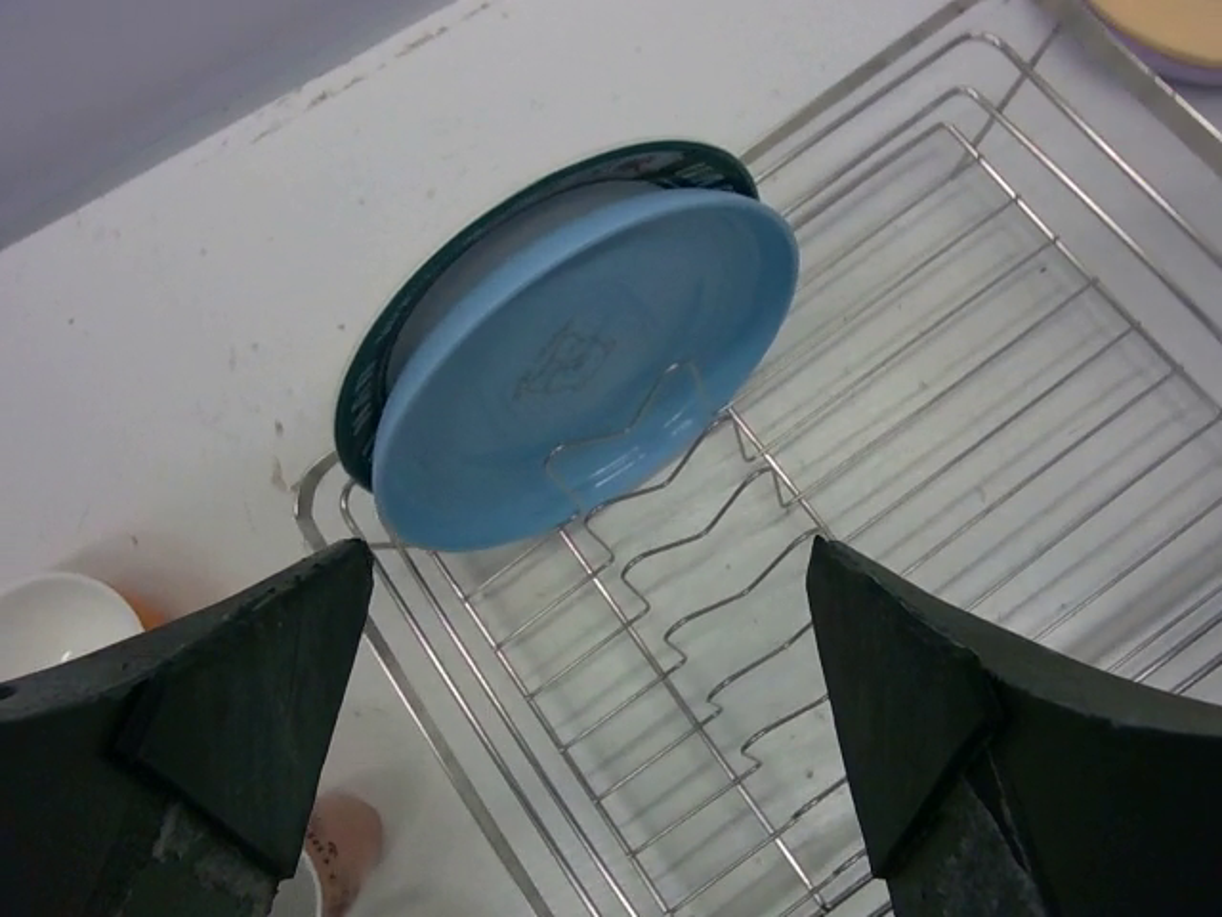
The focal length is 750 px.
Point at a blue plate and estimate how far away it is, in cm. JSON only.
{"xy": [608, 339], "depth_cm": 31.0}
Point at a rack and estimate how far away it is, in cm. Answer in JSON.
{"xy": [982, 402], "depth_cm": 39.9}
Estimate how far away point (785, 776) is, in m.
0.38
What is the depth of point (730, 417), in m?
0.41
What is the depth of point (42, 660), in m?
0.40
